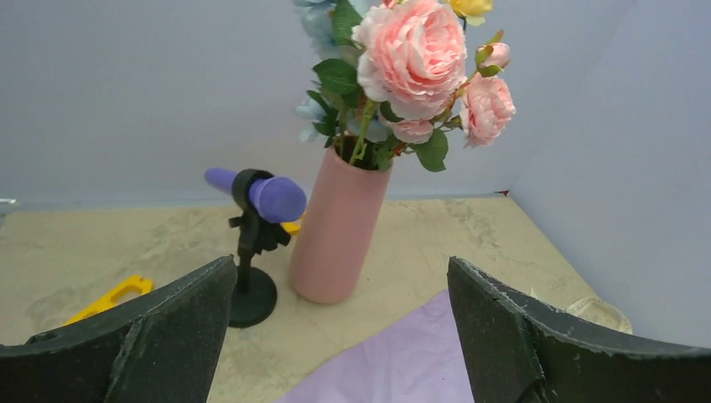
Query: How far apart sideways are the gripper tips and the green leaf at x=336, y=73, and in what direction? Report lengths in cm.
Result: Probably 1.4 cm left.
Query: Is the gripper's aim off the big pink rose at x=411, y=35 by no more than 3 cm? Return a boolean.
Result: False
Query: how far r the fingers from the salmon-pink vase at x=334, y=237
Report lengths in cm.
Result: The salmon-pink vase at x=334, y=237 is 36.0 cm away.
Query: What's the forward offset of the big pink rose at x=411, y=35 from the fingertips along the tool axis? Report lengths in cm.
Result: Around 14.4 cm to go.
